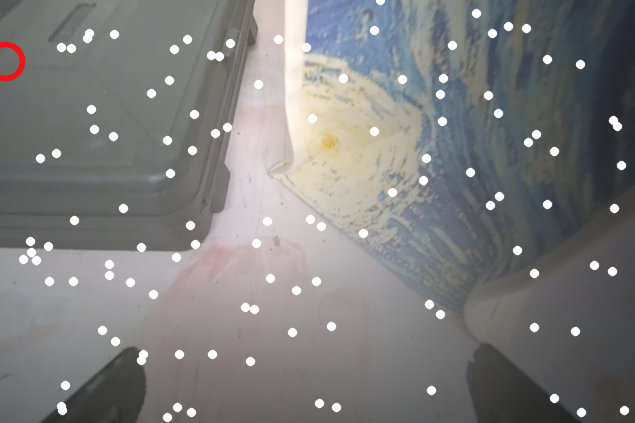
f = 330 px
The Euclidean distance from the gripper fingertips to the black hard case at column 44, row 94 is 17.0 cm.
